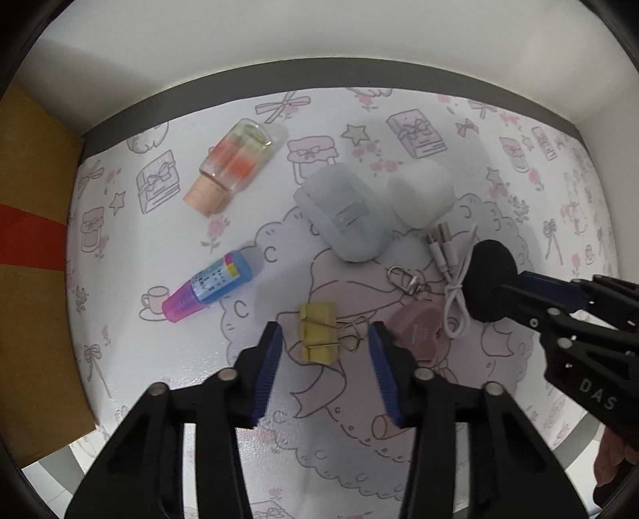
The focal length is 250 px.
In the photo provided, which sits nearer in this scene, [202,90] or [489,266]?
[489,266]

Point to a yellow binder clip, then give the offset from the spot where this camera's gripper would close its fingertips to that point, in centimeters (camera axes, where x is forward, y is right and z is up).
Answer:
(318,331), offset (-1.1, -0.1, 0.2)

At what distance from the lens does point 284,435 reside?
0.122 m

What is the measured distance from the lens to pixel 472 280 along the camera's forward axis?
4.82 inches

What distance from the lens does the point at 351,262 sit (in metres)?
0.132

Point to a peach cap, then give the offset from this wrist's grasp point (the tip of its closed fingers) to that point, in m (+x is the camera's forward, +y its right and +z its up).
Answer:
[207,195], offset (-0.014, -0.060, 0.072)

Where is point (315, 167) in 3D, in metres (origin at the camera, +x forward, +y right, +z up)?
(0.138, -0.004, 0.058)

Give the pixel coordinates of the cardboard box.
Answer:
(36, 248)

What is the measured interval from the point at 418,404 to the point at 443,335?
68mm

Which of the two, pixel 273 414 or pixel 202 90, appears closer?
pixel 273 414

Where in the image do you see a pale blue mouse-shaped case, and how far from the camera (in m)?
(344, 212), 0.119 m

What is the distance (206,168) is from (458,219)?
0.152 meters

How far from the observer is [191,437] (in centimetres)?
12.0

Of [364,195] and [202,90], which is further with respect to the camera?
[202,90]

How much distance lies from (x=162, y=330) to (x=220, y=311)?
0.146 feet

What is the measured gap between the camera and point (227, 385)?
0.070 meters

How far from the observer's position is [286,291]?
5.13 inches

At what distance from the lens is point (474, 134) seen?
0.144m

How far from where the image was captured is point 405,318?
0.379 feet

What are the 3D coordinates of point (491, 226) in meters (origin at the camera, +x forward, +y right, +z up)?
(0.136, 0.115, 0.027)

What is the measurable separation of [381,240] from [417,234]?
0.094 feet
